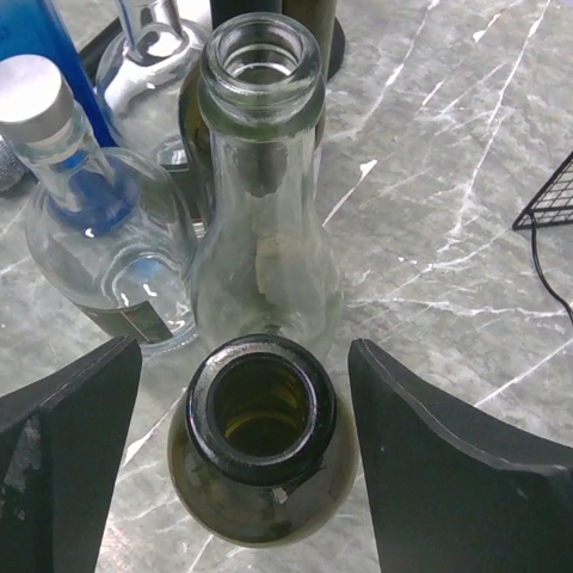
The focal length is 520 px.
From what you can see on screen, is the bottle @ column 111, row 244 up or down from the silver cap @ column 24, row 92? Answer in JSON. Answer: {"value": "down"}
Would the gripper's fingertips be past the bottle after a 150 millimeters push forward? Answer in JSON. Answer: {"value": true}
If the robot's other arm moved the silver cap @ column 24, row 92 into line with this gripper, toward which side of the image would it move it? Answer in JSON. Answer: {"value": "right"}
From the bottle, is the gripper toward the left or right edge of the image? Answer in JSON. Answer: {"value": "right"}
